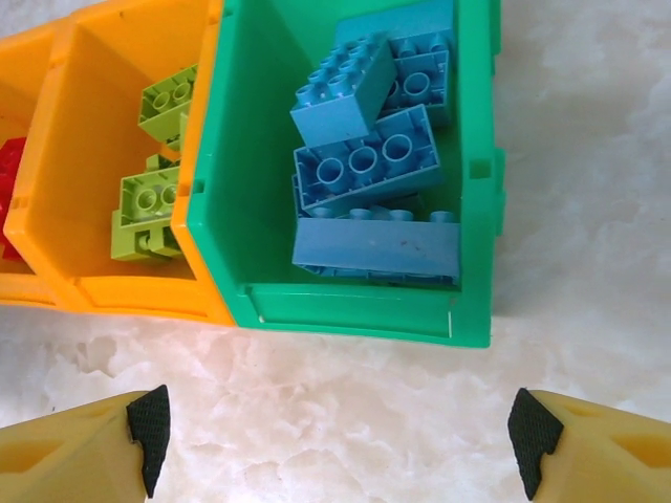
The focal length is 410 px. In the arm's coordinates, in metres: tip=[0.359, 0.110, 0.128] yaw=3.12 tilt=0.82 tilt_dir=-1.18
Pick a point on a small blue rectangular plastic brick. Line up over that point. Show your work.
Small blue rectangular plastic brick: at (343, 94)
Spot straight below the gripper: (434, 392)
Error right in the picture ≈ -0.014 m
Error up in the picture ≈ 0.119 m
Picture right, in the arm's axes = (cos(yaw), sin(yaw)) = (cos(3.12), sin(3.12)) = (-1.000, 0.022)
Picture up, in the arm's axes = (-sin(yaw), cos(yaw)) = (-0.022, -1.000)
Move = error right * picture right + error up * picture up = -0.014 * (-1.000, 0.022) + 0.119 * (-0.022, -1.000) = (0.011, -0.119) m
Goal = tip + move = (0.359, 0.110) + (0.011, -0.119) = (0.370, -0.009) m
Distance to move = sqrt(0.011^2 + (-0.119)^2) = 0.120 m
Lined up before moving (within 0.02 m)? 0.120 >= 0.02, so no
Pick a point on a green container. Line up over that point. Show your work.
Green container: at (241, 220)
Spot straight below the gripper: (434, 392)
Error right in the picture ≈ -0.071 m
Error up in the picture ≈ 0.077 m
Picture right, in the arm's axes = (cos(yaw), sin(yaw)) = (cos(3.12), sin(3.12)) = (-1.000, 0.022)
Picture up, in the arm's axes = (-sin(yaw), cos(yaw)) = (-0.022, -1.000)
Move = error right * picture right + error up * picture up = -0.071 * (-1.000, 0.022) + 0.077 * (-0.022, -1.000) = (0.069, -0.079) m
Goal = tip + move = (0.359, 0.110) + (0.069, -0.079) = (0.428, 0.031) m
Distance to move = sqrt(0.069^2 + (-0.079)^2) = 0.105 m
Lined up before moving (within 0.02 m)? 0.105 >= 0.02, so no
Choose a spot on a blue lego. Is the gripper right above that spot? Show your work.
Blue lego: at (425, 23)
Spot straight below the gripper: (434, 392)
Error right in the picture ≈ 0.017 m, after correcting for the viewing angle (in raw pixels, the point is left of the landing spot)
Error up in the picture ≈ 0.174 m
Picture right, in the arm's axes = (cos(yaw), sin(yaw)) = (cos(3.12), sin(3.12)) = (-1.000, 0.022)
Picture up, in the arm's axes = (-sin(yaw), cos(yaw)) = (-0.022, -1.000)
Move = error right * picture right + error up * picture up = 0.017 * (-1.000, 0.022) + 0.174 * (-0.022, -1.000) = (-0.021, -0.174) m
Goal = tip + move = (0.359, 0.110) + (-0.021, -0.174) = (0.338, -0.064) m
Distance to move = sqrt((-0.021)^2 + (-0.174)^2) = 0.175 m
Lined up (within 0.02 m)? 0.175 >= 0.02, so no
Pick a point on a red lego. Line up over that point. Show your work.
Red lego: at (13, 149)
Spot straight below the gripper: (434, 392)
Error right in the picture ≈ -0.261 m
Error up in the picture ≈ 0.158 m
Picture right, in the arm's axes = (cos(yaw), sin(yaw)) = (cos(3.12), sin(3.12)) = (-1.000, 0.022)
Picture up, in the arm's axes = (-sin(yaw), cos(yaw)) = (-0.022, -1.000)
Move = error right * picture right + error up * picture up = -0.261 * (-1.000, 0.022) + 0.158 * (-0.022, -1.000) = (0.258, -0.164) m
Goal = tip + move = (0.359, 0.110) + (0.258, -0.164) = (0.617, -0.054) m
Distance to move = sqrt(0.258^2 + (-0.164)^2) = 0.306 m
Lined up before moving (within 0.02 m)? 0.306 >= 0.02, so no
